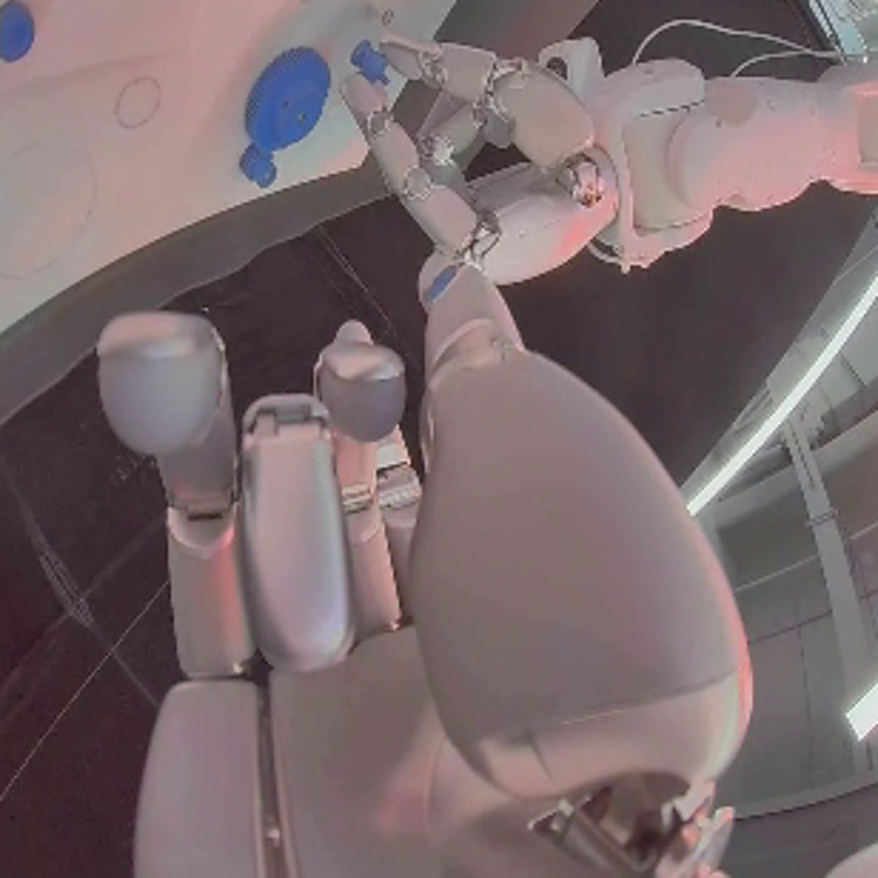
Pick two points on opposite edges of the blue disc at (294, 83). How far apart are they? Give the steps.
Real size ≈ 5.9 cm
Edges: (262, 148), (312, 49)
Size in the image = √((312 - 262)² + (148 - 49)²) = 111 px
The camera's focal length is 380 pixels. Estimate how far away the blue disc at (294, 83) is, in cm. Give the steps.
Depth = focal length · real size / size in the image = 380 · 5.9 / 111 = 20.2 cm
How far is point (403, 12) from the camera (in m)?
0.234
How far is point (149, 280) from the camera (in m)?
0.217
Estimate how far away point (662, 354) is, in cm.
97.7
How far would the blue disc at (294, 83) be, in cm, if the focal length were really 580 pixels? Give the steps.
Depth = focal length · real size / size in the image = 580 · 5.9 / 111 = 30.8 cm
